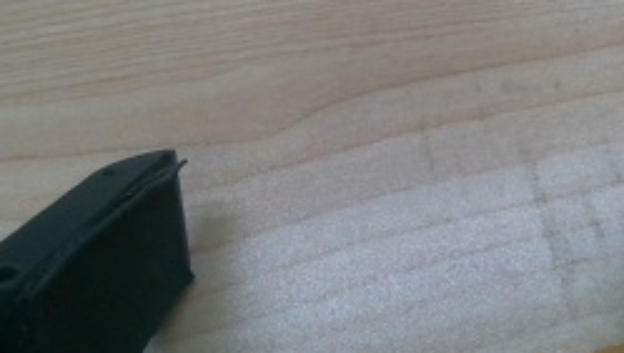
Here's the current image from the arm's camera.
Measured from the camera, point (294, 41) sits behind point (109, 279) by 0.048 metres.
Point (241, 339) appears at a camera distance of 0.096 metres.
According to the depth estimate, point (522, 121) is 0.105 metres from the camera.
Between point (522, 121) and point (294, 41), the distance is 0.052 metres.
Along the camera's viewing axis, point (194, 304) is 0.100 metres out.
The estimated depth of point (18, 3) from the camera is 0.133 metres.
